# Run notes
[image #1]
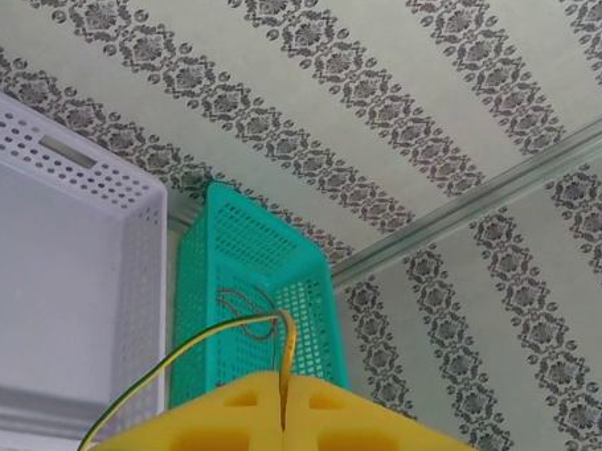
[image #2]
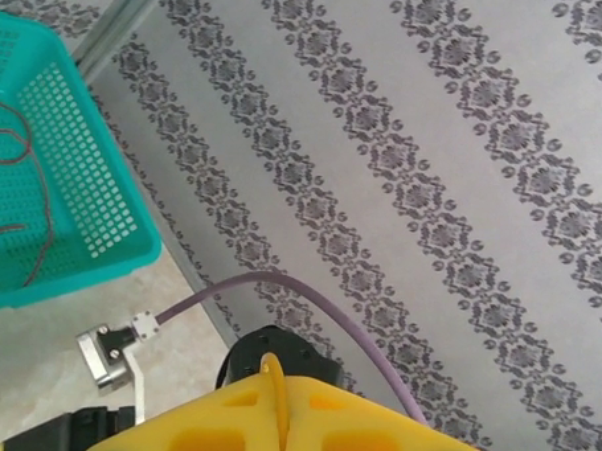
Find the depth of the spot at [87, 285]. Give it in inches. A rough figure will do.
20 inches

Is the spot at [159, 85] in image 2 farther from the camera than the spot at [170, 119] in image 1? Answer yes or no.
yes

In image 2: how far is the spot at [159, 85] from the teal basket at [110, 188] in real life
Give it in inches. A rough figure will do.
10 inches

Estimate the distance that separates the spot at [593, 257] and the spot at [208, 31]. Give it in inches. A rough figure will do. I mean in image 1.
24 inches

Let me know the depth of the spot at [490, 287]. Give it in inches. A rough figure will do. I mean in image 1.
33 inches

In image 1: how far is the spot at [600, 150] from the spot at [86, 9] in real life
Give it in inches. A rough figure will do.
29 inches

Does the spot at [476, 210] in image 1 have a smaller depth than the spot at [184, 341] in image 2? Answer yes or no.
no

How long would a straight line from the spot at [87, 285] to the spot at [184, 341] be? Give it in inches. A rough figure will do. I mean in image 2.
9 inches

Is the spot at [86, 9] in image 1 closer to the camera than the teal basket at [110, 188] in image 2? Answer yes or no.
yes

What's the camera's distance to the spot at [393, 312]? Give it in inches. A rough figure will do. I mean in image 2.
29 inches

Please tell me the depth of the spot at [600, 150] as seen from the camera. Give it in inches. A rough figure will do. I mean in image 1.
32 inches

